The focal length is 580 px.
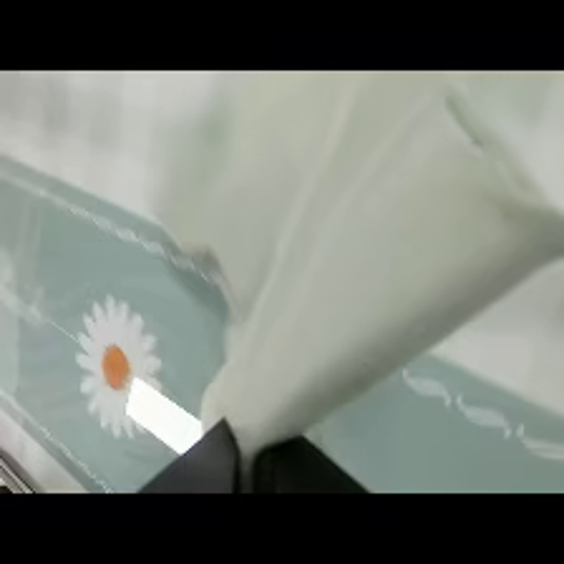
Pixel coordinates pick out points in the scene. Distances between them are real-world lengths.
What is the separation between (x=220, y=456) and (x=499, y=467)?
0.227 metres

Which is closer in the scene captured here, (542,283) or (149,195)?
(542,283)

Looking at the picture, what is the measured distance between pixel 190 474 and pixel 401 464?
0.821 ft

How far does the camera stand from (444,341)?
33.5cm

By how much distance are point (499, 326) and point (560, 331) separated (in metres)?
0.029

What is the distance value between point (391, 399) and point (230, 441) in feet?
0.718

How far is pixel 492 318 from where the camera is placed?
316 millimetres

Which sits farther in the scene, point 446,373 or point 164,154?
point 164,154

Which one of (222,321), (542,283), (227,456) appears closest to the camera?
(227,456)

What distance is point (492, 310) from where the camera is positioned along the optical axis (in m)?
0.316

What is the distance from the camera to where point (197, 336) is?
1.547 feet

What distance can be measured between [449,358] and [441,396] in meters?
0.023

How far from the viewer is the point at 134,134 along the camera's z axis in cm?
50.0

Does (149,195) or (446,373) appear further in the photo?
(149,195)

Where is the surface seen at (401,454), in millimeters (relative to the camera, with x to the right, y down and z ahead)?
(97, 88, 358)

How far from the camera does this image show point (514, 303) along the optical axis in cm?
30.8

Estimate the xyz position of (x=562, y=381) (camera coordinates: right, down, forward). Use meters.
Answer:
(0.162, 0.035, 0.295)

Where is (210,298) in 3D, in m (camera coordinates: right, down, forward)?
(-0.027, -0.012, 0.457)

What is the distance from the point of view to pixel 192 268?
46.6cm

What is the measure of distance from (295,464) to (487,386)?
0.211 meters

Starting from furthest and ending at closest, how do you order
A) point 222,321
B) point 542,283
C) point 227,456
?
point 222,321 > point 542,283 > point 227,456

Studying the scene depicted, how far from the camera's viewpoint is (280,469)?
14.9cm

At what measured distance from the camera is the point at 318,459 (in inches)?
5.88
